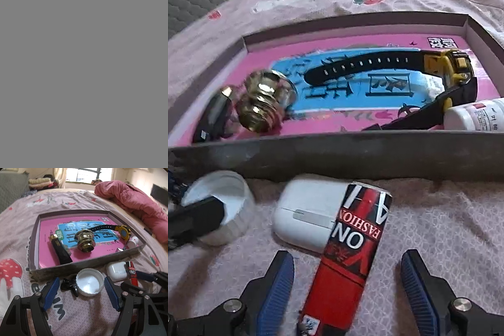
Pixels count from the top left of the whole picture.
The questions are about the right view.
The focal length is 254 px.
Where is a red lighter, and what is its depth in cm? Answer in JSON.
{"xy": [352, 256], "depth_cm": 10.9}
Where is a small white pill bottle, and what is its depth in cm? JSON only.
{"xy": [483, 114], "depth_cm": 12.2}
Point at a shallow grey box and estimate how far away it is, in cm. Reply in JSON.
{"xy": [352, 157], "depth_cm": 13.5}
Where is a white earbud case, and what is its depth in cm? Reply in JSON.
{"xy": [306, 215], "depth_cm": 13.1}
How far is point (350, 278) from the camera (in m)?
0.106
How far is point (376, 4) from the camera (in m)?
0.363
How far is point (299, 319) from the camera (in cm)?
10.2
